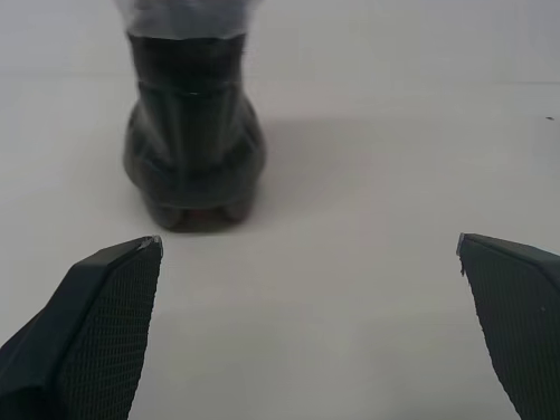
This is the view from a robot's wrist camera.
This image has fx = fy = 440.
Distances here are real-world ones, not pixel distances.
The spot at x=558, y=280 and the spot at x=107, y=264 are 7.6 centimetres apart.
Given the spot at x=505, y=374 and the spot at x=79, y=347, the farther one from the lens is the spot at x=505, y=374.
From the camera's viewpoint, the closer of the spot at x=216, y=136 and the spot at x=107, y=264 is the spot at x=107, y=264.
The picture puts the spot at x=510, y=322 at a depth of 8.2 centimetres.
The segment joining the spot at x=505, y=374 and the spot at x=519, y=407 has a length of 0.6 centimetres.
